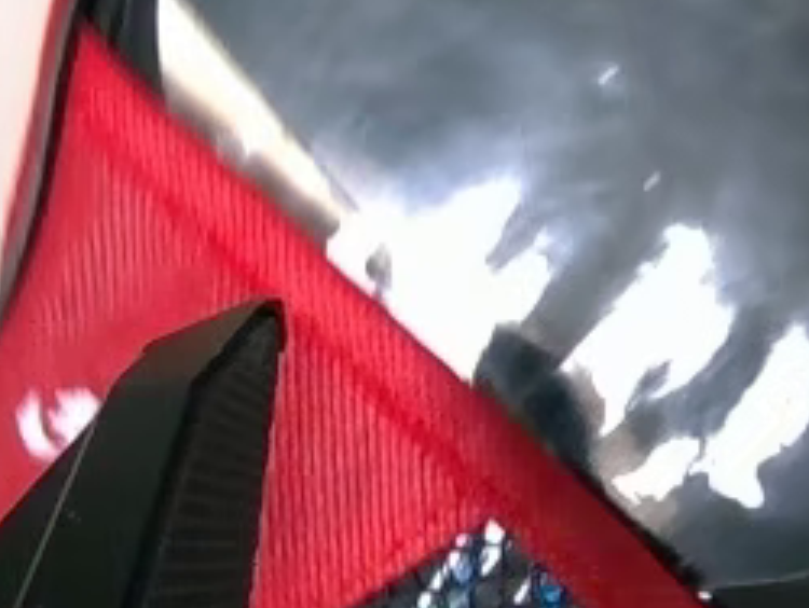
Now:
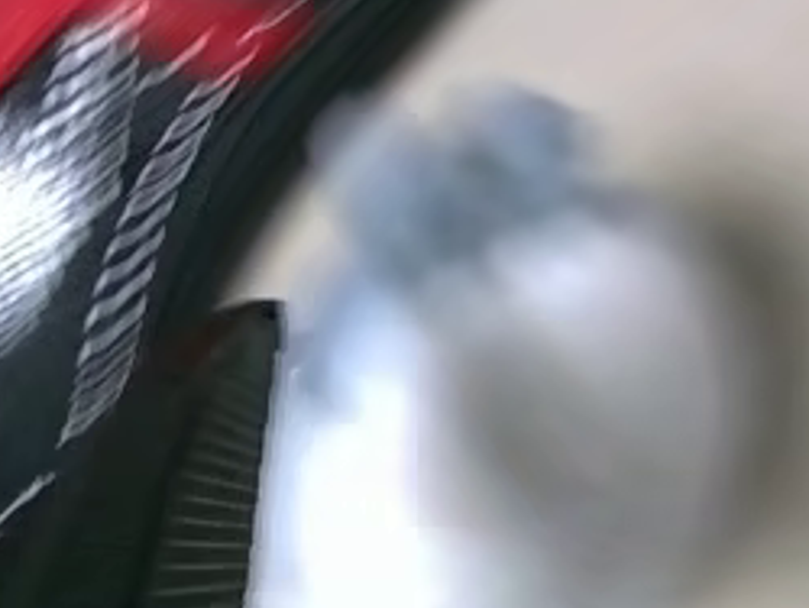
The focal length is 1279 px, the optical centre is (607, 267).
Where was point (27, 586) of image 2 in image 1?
on the gripper
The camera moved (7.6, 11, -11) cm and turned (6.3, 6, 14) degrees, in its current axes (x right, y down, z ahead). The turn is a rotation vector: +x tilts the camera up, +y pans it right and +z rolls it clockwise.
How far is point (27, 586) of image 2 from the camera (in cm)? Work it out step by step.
Match in image 1: it moves with the camera, so can't triangulate
Depth by eye ≈ 8.3 cm
